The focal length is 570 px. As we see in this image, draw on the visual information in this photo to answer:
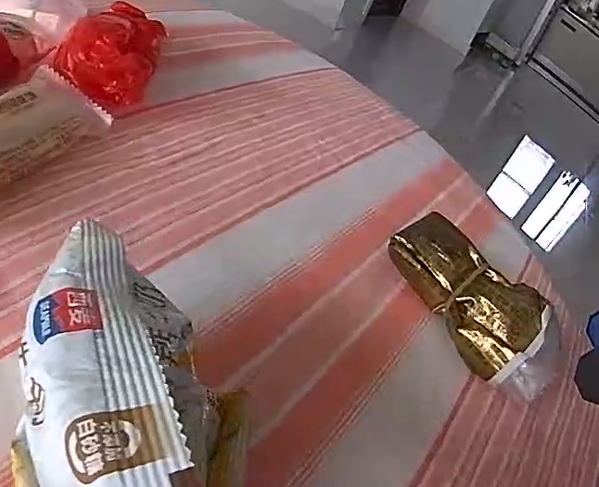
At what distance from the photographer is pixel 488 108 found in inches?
108.78

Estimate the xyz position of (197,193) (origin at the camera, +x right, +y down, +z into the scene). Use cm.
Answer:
(-4.2, -2.1, 23.3)

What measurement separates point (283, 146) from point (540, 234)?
1.773m

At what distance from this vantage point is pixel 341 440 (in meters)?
0.169

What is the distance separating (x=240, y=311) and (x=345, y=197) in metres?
0.113

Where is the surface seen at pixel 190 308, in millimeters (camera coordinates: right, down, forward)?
(-35, 21, 182)

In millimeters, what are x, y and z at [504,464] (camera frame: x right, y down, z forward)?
(82, 77, 196)

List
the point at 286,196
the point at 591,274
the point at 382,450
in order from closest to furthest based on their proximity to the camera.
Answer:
the point at 382,450 → the point at 286,196 → the point at 591,274

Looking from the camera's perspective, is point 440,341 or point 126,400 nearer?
point 126,400

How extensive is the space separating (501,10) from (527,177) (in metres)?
2.451

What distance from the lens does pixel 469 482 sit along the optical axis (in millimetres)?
181

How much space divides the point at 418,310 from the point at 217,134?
0.419 ft

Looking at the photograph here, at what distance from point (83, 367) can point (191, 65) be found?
280 millimetres

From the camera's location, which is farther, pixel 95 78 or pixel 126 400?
pixel 95 78

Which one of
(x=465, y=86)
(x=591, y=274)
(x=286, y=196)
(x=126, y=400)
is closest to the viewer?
(x=126, y=400)

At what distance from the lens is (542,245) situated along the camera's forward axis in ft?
5.888

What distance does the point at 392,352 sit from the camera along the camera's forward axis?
212 mm

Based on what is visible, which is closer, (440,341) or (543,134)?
(440,341)

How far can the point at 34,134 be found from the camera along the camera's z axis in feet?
0.643

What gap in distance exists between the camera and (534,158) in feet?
8.368

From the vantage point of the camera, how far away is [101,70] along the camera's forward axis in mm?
238

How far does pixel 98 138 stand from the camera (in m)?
0.236

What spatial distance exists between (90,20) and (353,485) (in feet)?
0.769
